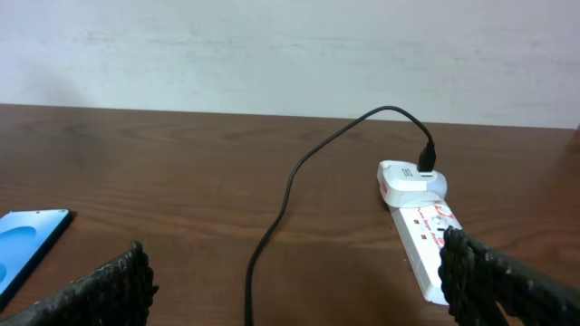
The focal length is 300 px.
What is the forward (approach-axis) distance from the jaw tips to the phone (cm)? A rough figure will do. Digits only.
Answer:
18
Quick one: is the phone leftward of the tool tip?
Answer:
yes
